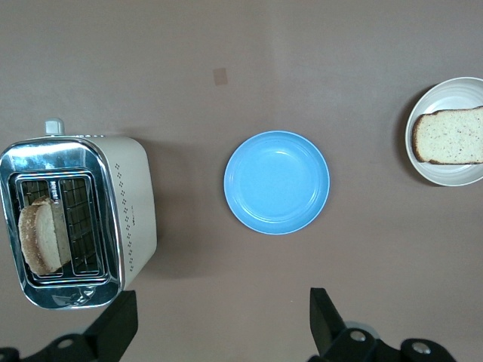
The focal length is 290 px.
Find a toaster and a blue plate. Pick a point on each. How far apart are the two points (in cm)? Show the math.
Toaster: pixel (94, 176), depth ≈ 39.2 cm
Blue plate: pixel (277, 181), depth ≈ 56.7 cm
Gap in the image plane ≈ 26.6 cm
Depth gap = 56.7 − 39.2 = 17.5 cm
Straight-line distance = √(gap in the image plane² + depth gap²) = √(26.6² + 17.5²) = 31.8 cm
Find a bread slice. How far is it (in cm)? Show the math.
Position in the image: (448, 135)
Edges: (447, 110), (447, 164)
Apparent span = 164 − 110 = 54 px
Physical span ≈ 9.9 cm
Depth = focal length × physical span ÷ apparent span = 290 × 9.9 ÷ 54 = 53.2 cm
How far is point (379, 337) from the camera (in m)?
0.630
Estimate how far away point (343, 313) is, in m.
0.622
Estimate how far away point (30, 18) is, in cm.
52.9
